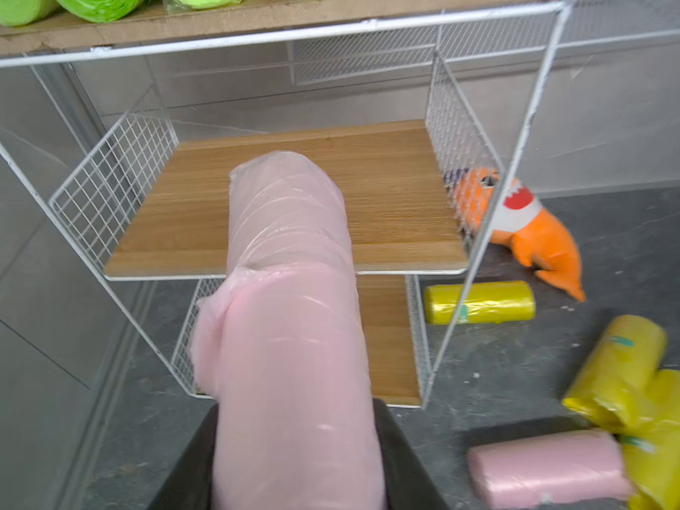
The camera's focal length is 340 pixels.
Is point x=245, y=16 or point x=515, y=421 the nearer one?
Looks like point x=245, y=16.
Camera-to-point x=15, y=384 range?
I'd estimate 372 millimetres.
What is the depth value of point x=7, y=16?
It's about 140 millimetres away.
